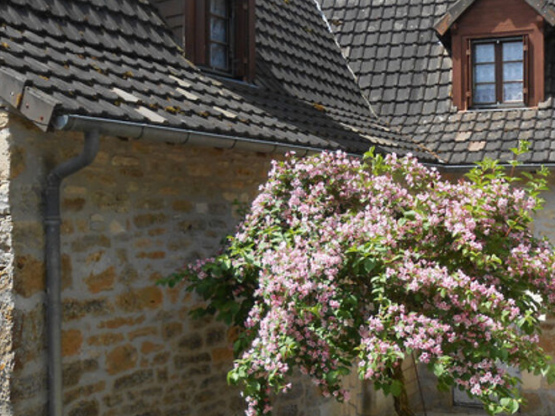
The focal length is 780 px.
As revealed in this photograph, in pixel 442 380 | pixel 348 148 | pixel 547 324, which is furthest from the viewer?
pixel 547 324

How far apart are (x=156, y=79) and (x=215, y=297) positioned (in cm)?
177

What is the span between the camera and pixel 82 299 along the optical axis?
5.23 m

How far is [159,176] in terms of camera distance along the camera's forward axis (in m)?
5.91

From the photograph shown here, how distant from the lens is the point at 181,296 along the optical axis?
241 inches

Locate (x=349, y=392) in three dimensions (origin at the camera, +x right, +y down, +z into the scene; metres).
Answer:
(0.78, 2.01, 8.39)

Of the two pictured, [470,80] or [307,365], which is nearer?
[307,365]

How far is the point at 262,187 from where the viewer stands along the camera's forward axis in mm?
5822

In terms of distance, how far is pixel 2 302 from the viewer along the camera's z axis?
15.5 ft

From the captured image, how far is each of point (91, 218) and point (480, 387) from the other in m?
2.77

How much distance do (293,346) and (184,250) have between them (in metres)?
1.62

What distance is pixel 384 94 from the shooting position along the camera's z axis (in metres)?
10.5

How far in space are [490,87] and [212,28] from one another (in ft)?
13.7

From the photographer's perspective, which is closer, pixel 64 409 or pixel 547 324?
pixel 64 409

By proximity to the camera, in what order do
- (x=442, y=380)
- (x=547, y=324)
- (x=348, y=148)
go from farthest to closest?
(x=547, y=324) > (x=348, y=148) > (x=442, y=380)

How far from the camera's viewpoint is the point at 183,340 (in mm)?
6107

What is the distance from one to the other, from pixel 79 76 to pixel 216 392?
275 centimetres

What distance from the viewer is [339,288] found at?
499 cm

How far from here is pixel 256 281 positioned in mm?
5661

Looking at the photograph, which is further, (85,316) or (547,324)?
(547,324)

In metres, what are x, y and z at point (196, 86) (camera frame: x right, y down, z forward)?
(-0.67, -1.00, 6.56)

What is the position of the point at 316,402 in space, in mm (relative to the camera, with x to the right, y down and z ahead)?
(385, 1909, 7604)

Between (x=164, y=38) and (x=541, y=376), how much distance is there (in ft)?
20.0
